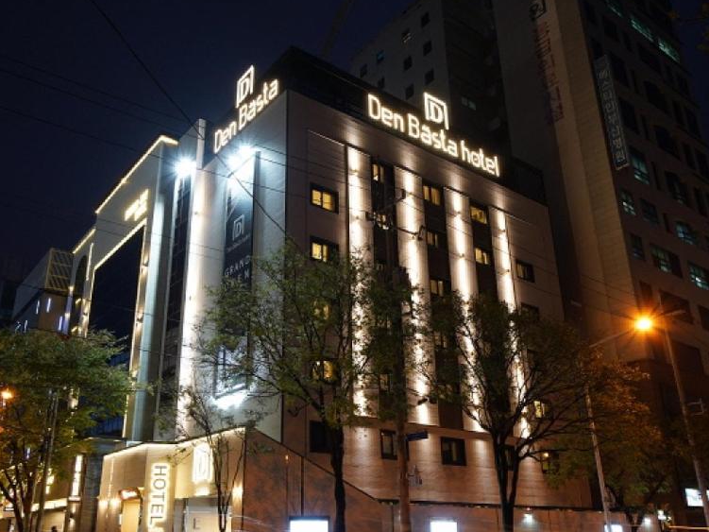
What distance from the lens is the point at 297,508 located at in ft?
90.5

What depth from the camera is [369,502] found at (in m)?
29.0

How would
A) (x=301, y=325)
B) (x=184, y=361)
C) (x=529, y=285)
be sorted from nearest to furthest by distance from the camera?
(x=301, y=325) → (x=184, y=361) → (x=529, y=285)

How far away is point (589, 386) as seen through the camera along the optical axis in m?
28.5

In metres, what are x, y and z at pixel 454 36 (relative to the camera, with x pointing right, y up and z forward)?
(10.86, 25.04, 70.29)

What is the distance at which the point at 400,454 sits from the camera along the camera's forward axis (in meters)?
19.0

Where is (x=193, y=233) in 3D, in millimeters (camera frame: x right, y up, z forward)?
(-10932, 2170, 42171)

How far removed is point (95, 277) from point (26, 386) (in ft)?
89.0

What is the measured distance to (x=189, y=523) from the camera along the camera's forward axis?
3003 centimetres

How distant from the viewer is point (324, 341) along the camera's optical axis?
2324cm

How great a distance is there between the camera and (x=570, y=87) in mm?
57967

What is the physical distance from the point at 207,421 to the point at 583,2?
54.5 metres

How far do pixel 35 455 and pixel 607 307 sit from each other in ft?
138

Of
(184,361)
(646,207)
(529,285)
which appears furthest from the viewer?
(646,207)

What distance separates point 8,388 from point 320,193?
20101 millimetres

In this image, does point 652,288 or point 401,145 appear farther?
point 652,288

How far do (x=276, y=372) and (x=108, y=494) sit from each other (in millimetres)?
20637

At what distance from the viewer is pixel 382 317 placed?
74.8 feet

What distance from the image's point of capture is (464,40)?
70856mm

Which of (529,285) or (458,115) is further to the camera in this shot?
(458,115)

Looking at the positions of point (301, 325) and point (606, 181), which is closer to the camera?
point (301, 325)

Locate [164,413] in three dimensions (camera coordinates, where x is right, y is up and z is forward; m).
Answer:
(-9.28, -7.20, 30.19)

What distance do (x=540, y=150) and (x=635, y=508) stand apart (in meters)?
31.8
